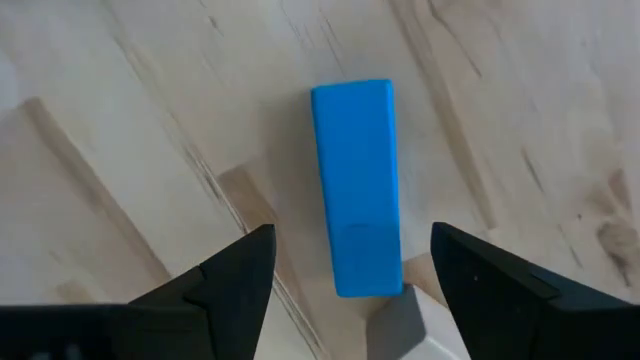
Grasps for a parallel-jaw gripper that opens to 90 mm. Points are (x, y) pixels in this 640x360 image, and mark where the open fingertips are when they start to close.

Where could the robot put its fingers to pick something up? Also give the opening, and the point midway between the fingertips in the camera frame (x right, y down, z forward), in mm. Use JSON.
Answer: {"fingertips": [[295, 192], [426, 180]], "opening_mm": 47, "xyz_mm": [12, 2, 115]}

